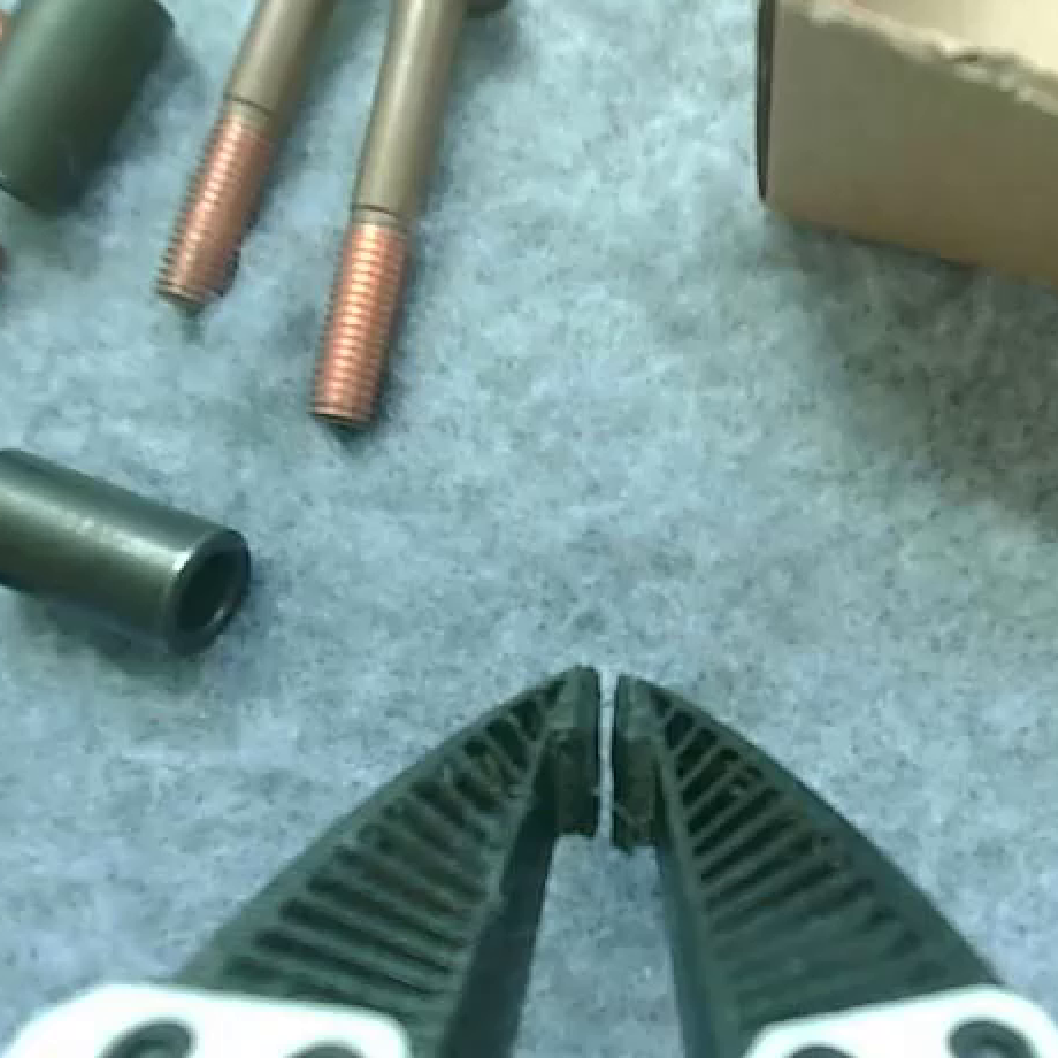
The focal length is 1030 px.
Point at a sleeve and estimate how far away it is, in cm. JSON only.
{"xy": [97, 553], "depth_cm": 13.0}
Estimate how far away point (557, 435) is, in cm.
14.4
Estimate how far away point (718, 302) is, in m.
0.145
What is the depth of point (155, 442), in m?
0.147
